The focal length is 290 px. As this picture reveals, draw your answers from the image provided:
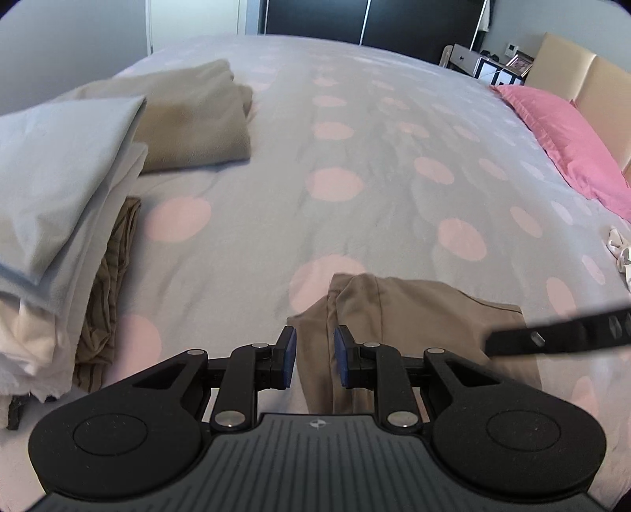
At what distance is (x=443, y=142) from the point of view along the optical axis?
1.673 ft

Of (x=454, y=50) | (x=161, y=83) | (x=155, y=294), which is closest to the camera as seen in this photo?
(x=155, y=294)

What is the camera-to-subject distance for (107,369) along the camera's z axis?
0.179 metres

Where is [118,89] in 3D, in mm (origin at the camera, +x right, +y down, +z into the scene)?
(-325, -281, 334)

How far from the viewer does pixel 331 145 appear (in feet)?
1.366

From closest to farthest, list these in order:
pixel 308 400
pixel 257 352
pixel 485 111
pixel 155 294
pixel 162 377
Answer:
1. pixel 162 377
2. pixel 257 352
3. pixel 308 400
4. pixel 155 294
5. pixel 485 111

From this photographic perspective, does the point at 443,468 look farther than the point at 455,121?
No

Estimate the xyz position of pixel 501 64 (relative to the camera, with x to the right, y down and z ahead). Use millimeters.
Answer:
(1182, -1267, 1289)

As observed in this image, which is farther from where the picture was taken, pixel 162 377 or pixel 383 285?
pixel 383 285

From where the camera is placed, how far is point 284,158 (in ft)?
1.227

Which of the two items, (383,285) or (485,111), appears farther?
(485,111)

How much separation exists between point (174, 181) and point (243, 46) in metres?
0.918

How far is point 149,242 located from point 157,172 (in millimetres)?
120

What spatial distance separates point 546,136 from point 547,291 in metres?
0.807

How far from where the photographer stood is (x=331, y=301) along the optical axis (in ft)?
0.767

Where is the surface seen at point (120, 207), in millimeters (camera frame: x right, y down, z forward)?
(-175, -48, 216)

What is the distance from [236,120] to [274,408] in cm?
33.1

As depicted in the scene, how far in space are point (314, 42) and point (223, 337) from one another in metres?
1.342

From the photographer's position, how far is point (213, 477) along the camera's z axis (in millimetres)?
41

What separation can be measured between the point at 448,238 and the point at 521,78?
1.826m

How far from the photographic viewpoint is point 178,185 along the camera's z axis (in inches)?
12.35

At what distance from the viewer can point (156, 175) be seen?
0.318 m

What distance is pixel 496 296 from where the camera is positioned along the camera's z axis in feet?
0.923
